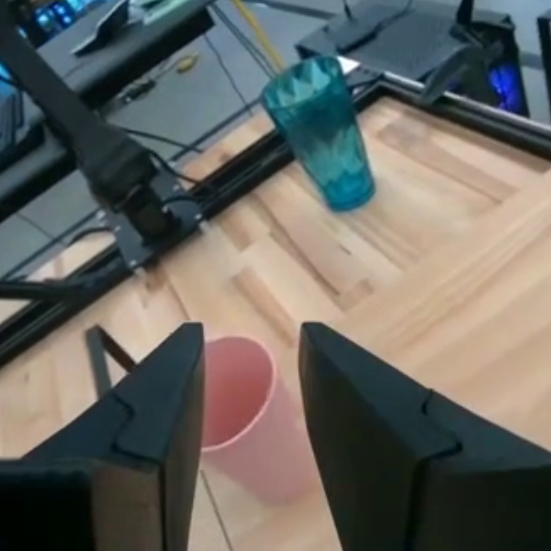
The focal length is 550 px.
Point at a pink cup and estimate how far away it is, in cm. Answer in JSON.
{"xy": [255, 446], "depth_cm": 31.8}
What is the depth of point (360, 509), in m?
0.077
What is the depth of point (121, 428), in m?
0.065
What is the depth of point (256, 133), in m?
0.873
